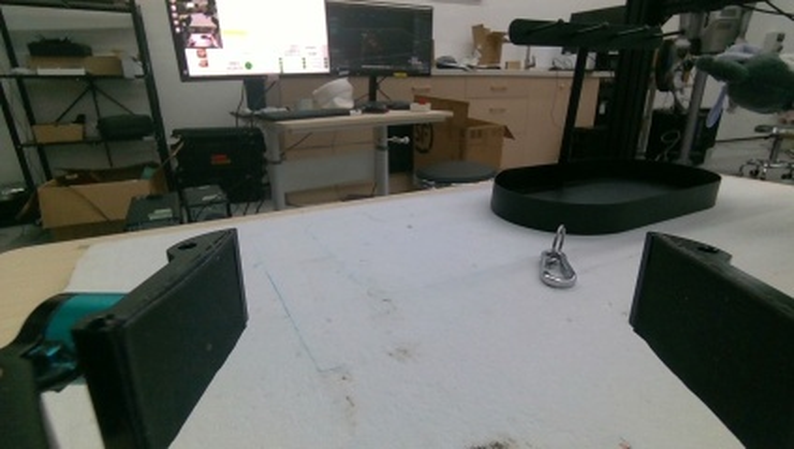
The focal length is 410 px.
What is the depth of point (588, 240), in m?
0.363
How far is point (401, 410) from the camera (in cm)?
17.9
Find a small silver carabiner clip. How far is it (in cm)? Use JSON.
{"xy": [558, 275], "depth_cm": 29.5}
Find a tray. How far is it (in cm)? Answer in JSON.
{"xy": [632, 202], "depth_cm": 37.2}
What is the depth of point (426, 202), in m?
0.475
